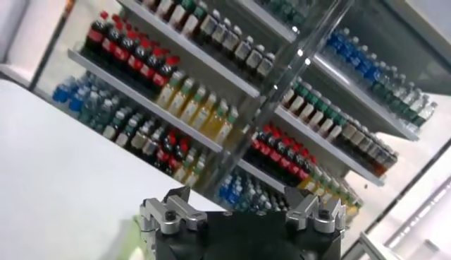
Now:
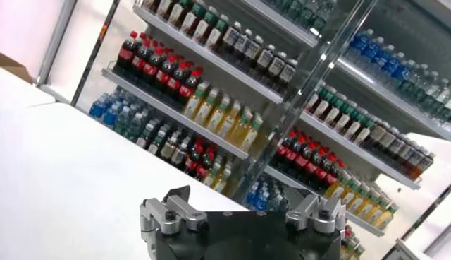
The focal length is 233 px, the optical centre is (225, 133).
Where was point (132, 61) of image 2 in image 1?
[102, 44]
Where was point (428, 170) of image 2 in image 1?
[392, 168]
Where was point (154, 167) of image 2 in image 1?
[112, 156]
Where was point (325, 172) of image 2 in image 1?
[298, 168]
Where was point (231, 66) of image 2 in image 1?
[209, 56]
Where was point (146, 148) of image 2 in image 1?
[115, 137]
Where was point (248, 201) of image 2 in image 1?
[220, 195]
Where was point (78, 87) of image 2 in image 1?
[39, 67]
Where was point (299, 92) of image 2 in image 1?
[275, 87]
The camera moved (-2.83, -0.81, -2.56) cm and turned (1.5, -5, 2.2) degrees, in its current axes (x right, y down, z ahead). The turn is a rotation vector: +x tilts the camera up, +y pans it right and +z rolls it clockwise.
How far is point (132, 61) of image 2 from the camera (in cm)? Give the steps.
In image 1: (102, 44)
Lens distortion: small
Corrected for the turn = (102, 44) rotated by (-1.5, 5, -2.2) degrees = (125, 59)
Parallax in x = 125 - 132 = -7 px, too small to triangulate
Depth ≈ 120.7 cm
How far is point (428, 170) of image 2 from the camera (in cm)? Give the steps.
In image 1: (392, 168)
Lens distortion: small
Corrected for the turn = (392, 168) rotated by (-1.5, 5, -2.2) degrees = (427, 170)
Parallax in x = 427 - 428 = -1 px, too small to triangulate
Depth ≈ 174.9 cm
